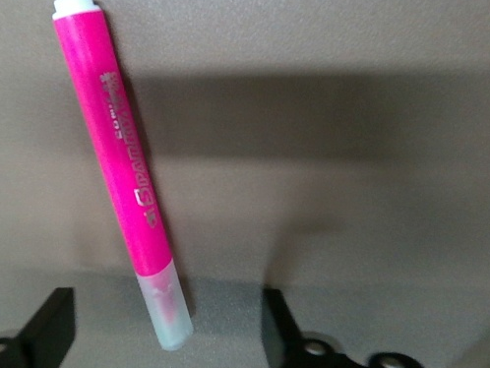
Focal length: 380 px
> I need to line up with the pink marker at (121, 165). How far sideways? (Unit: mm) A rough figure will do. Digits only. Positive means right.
-13
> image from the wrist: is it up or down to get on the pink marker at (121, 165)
up
